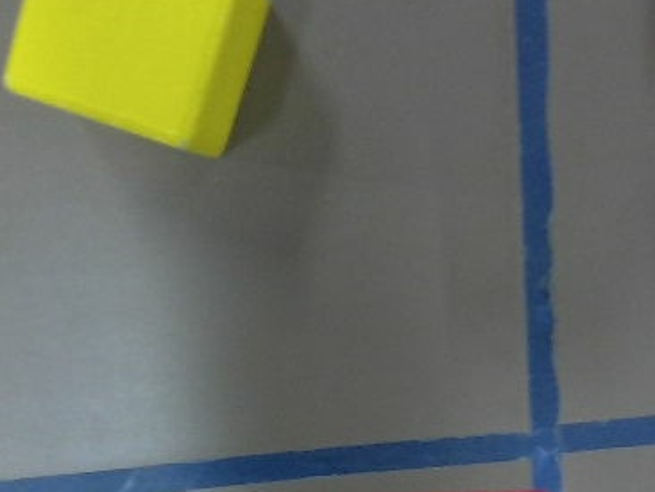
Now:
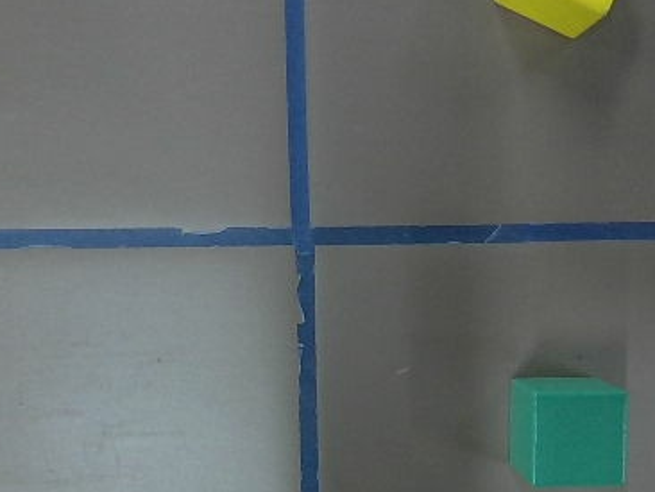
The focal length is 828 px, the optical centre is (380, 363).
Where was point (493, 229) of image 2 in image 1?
[128, 477]
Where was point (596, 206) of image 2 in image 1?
[296, 427]
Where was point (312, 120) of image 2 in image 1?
out of view
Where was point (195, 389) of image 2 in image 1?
out of view
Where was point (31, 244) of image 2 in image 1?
out of view
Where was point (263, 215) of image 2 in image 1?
out of view
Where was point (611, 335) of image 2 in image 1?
out of view
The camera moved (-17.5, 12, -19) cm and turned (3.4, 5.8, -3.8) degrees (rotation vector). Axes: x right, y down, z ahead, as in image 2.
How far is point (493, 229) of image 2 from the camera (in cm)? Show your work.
In image 1: (128, 477)
Lens distortion: small
Corrected for the turn = (128, 477) rotated by (-3.4, -5.8, 3.8) degrees = (21, 512)
Parallax in x = 21 - 493 = -472 px
Pixels from centre = 21 - 380 = -359 px
Depth = (focal length × move right - pixels from centre × move ahead) / parallax = (828 × (-17.5) - (-359) × (-19)) / (-472) = (-14490 - 6821) / (-472) = -21311 / (-472) = 45.2 cm
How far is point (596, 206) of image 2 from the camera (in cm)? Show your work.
In image 1: (296, 427)
Lens distortion: small
Corrected for the turn = (296, 427) rotated by (-3.4, -5.8, 3.8) degrees = (204, 469)
Parallax in x = 204 - 596 = -392 px
Pixels from centre = 204 - 380 = -176 px
Depth = (focal length × move right - pixels from centre × move ahead) / parallax = (828 × (-17.5) - (-176) × (-19)) / (-392) = (-14490 - 3344) / (-392) = -17834 / (-392) = 45.5 cm
